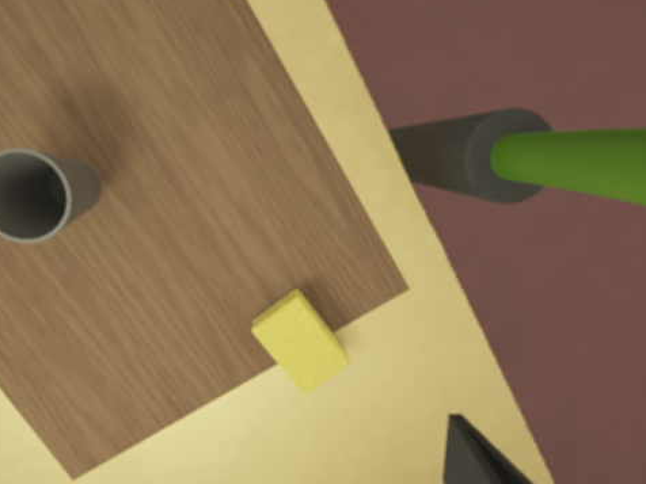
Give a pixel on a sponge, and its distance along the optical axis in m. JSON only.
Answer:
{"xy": [300, 340], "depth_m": 0.490}

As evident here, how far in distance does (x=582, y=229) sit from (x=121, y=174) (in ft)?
4.514

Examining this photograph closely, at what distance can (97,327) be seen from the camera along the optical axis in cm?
50.8

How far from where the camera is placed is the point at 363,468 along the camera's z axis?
564 millimetres

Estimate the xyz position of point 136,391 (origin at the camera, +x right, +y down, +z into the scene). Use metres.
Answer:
(-0.197, 0.158, 0.523)

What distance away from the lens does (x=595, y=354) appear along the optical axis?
1572mm

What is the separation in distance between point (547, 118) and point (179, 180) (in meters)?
1.231

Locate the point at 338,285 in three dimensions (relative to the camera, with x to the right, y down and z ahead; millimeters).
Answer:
(15, 45, 523)

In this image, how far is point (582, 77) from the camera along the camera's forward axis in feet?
4.659

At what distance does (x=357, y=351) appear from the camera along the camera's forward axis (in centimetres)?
53.9

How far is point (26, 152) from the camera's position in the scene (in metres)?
0.375

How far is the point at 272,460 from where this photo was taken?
55.3 centimetres

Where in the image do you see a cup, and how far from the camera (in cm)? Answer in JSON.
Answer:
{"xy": [33, 193], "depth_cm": 44.9}

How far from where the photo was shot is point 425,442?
565mm

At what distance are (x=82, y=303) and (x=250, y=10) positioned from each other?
327 mm
